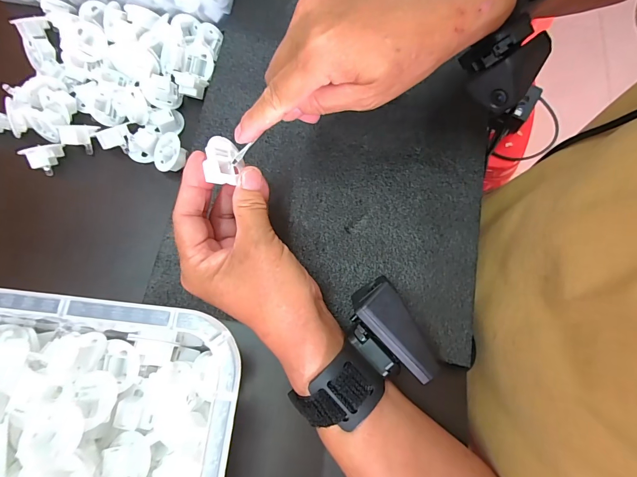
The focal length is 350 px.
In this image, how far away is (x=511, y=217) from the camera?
294mm

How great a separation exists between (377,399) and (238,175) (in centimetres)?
16.6

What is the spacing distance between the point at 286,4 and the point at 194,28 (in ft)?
0.301

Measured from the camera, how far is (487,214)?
1.159ft

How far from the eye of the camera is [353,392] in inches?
7.82

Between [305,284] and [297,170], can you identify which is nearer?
[305,284]

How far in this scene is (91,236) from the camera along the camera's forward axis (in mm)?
302

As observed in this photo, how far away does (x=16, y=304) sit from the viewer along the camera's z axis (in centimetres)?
13.8

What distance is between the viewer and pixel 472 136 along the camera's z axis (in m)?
0.301

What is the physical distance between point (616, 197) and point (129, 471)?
32.1cm

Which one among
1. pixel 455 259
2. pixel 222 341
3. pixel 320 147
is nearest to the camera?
pixel 222 341

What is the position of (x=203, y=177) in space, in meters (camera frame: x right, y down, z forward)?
(-0.075, -0.039, 0.227)

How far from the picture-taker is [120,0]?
12.77 inches

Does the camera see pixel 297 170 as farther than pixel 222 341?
Yes

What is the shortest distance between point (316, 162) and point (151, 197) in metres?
0.149

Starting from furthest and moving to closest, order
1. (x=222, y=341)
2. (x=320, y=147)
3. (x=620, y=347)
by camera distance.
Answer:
(x=320, y=147)
(x=620, y=347)
(x=222, y=341)

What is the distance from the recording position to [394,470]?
19.7 centimetres

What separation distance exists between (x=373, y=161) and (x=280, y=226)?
9.8 centimetres

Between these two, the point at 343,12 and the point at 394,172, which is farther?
the point at 394,172

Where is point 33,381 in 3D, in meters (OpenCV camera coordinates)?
(-0.164, 0.082, 0.201)

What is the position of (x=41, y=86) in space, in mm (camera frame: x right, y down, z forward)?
(-241, -132, 304)

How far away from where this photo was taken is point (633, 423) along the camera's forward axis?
6.21 inches

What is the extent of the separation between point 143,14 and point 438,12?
276mm
